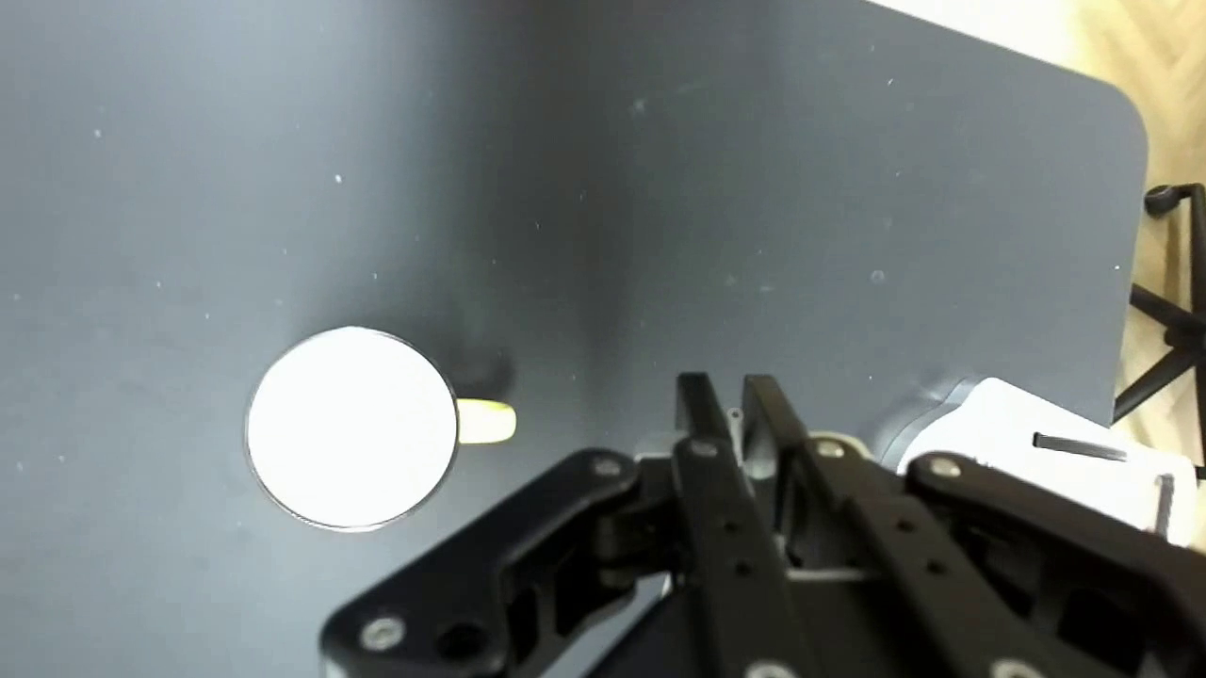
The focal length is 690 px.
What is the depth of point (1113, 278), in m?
0.560
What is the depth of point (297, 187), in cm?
39.4
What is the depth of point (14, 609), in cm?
36.0
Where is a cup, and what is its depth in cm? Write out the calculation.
Position in the image: (362, 422)
Endpoints: (266, 493), (435, 366)
Apparent size = √((435 - 266)² + (493 - 366)²) = 211 px
Actual size ≈ 9.3 cm
Depth = focal length × actual size / apparent size = 690 × 9.3 / 211 = 30.4 cm
